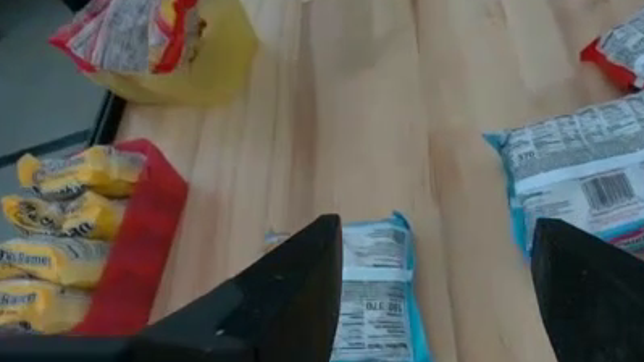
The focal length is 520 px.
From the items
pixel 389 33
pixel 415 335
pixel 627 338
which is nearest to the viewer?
pixel 627 338

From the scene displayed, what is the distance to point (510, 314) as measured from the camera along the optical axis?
0.35 meters

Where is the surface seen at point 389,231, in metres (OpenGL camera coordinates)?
(0.052, -0.038, -0.393)

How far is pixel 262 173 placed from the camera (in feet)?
1.73

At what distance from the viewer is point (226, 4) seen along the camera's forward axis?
0.64m

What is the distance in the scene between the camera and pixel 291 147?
529 mm

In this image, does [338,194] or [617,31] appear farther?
[338,194]

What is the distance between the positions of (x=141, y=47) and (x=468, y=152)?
1.215ft

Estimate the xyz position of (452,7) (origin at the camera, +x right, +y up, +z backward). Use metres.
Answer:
(0.139, 0.185, -0.535)

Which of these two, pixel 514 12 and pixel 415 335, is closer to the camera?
pixel 415 335

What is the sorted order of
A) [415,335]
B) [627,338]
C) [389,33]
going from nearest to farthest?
[627,338] < [415,335] < [389,33]

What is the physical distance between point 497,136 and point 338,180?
15.4cm

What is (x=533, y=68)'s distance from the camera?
44.6 cm

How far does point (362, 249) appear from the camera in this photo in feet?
1.28

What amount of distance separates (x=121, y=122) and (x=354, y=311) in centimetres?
44.9

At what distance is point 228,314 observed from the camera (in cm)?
6.8

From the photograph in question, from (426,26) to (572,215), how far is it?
284 millimetres

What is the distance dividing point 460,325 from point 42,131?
2.75 meters

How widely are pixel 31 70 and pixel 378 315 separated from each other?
3.30m

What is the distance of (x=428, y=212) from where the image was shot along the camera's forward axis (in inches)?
16.52

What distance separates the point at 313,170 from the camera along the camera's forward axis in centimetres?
49.9

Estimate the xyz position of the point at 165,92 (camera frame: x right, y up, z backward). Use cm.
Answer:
(-17.7, 10.2, -62.4)

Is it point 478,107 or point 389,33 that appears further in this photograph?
point 389,33
